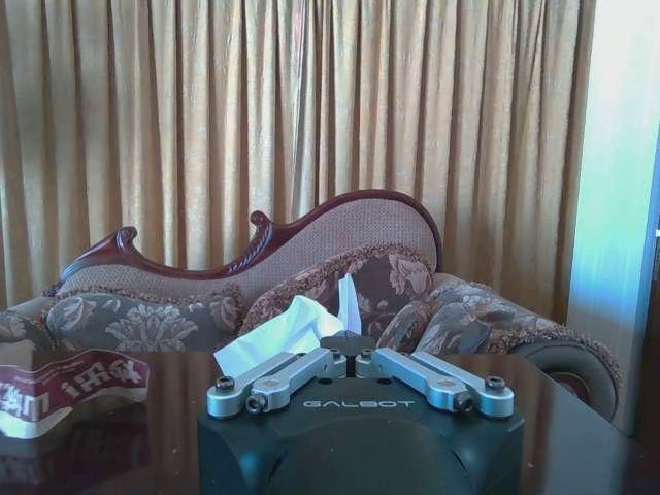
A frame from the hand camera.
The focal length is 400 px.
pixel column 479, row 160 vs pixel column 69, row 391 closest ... Pixel column 69, row 391.
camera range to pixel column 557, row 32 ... 7 feet.
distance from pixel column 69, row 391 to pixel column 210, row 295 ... 4 feet.
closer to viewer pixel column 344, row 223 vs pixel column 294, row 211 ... Pixel column 344, row 223.
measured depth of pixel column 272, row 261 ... 6 feet.
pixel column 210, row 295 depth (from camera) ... 5 feet.
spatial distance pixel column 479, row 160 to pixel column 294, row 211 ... 4 feet.
